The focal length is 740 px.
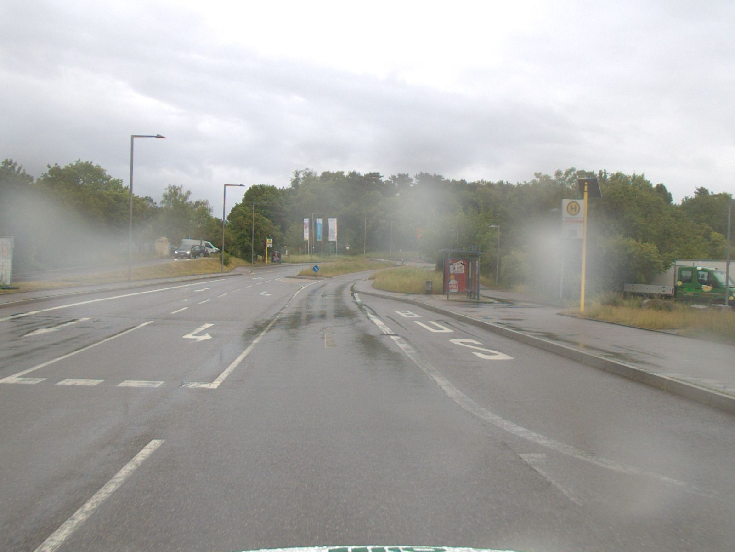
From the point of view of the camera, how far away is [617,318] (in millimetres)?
19344

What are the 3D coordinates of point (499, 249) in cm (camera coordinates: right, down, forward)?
(1013, -199, 5741)

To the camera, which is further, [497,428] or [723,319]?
[723,319]

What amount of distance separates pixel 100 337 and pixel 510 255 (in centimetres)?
4151

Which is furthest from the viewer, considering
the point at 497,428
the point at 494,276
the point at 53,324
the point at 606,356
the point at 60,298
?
the point at 494,276

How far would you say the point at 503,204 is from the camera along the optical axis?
59.4 metres

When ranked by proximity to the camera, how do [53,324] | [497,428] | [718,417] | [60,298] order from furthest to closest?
[60,298]
[53,324]
[718,417]
[497,428]

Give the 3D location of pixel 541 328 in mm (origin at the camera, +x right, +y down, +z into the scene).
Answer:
(3761, 1077, 16118)

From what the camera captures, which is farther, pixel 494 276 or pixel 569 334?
pixel 494 276

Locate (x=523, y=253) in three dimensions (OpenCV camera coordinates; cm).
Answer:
(1087, -148, 5202)

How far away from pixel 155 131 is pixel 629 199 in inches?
1513

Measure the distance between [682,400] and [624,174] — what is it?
56.7 m

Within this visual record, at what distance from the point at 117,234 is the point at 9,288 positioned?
45199mm

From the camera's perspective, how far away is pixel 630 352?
11698 millimetres

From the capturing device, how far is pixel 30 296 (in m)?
24.0

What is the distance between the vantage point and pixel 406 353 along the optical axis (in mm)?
12657

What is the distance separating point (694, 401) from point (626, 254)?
111 feet

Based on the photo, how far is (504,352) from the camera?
42.3ft

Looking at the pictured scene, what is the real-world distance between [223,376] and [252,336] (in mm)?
5204

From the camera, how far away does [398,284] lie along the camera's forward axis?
4400 cm

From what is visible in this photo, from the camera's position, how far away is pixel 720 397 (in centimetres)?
866

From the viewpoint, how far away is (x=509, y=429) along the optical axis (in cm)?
691

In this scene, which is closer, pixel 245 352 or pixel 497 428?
pixel 497 428
